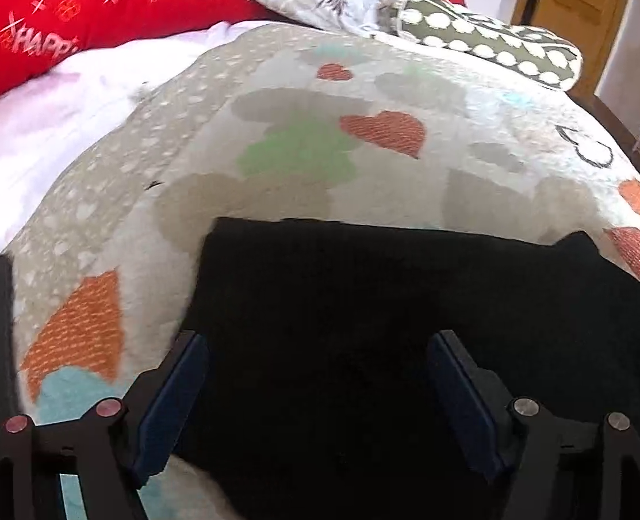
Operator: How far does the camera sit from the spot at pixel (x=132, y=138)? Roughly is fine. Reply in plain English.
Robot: Close to 0.29m.
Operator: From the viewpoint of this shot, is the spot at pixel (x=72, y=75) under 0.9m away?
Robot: yes
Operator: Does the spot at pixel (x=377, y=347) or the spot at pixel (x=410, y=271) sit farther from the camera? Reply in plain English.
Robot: The spot at pixel (x=410, y=271) is further away.
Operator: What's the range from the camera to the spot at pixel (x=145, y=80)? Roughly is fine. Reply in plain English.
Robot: 0.39m or so.
